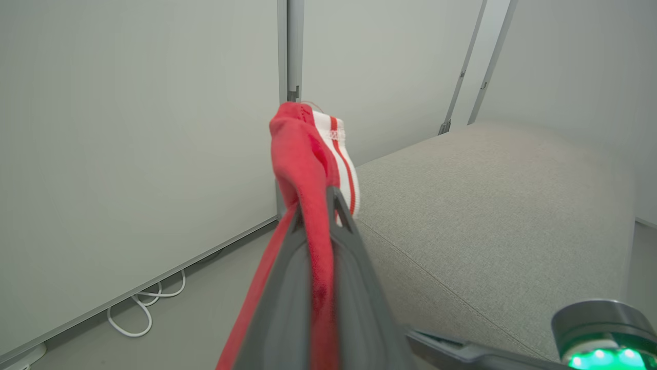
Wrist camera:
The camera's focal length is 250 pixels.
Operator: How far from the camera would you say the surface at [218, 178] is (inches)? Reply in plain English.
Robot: 25.4 inches.
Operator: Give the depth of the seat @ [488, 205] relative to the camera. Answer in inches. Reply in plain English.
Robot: 19.6 inches, roughly.
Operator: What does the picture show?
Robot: A dark gripper holds a red cloth item with a white striped part in front of a grey upholstered seat and pale panels, with a white cable on the floor.
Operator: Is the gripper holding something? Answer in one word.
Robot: Yes
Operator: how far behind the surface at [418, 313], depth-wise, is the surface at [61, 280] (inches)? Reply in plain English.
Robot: Close to 3.5 inches.
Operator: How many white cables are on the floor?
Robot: There is one white cable on the floor.
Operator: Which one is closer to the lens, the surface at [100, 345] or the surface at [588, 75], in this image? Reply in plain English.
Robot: Should be the surface at [100, 345].
